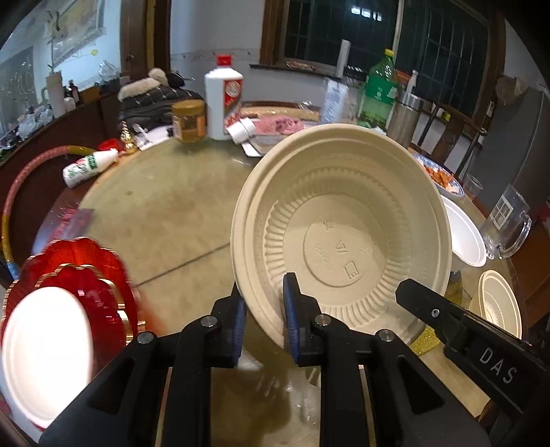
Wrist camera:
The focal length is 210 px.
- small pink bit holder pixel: No small pink bit holder in view.
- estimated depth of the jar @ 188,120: 36.7 cm.
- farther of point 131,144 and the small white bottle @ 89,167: Point 131,144.
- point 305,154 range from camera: 12.3 cm.
